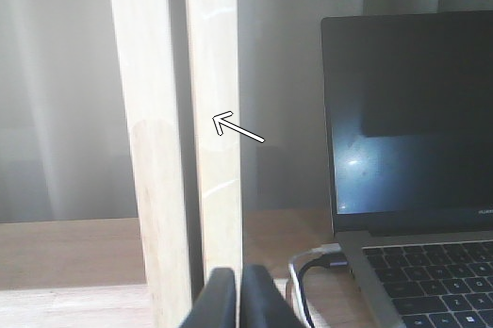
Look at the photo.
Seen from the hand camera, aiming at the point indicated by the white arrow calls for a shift up.
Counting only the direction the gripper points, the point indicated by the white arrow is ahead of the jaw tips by 5.0cm.
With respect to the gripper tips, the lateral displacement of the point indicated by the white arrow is 0.6cm to the left.
